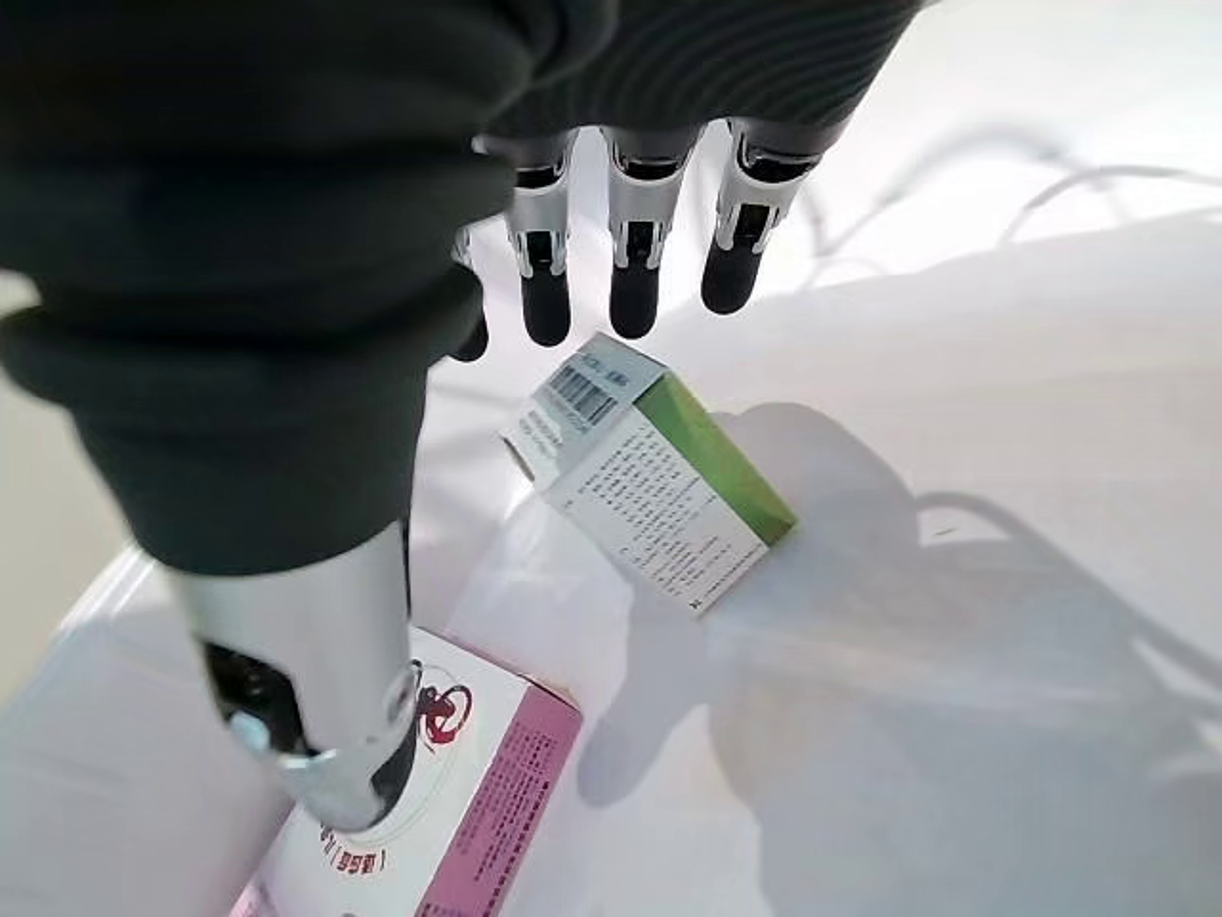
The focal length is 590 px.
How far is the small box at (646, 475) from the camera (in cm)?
13.7
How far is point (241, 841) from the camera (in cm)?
18.8
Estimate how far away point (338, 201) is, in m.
0.047
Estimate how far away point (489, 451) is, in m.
0.240
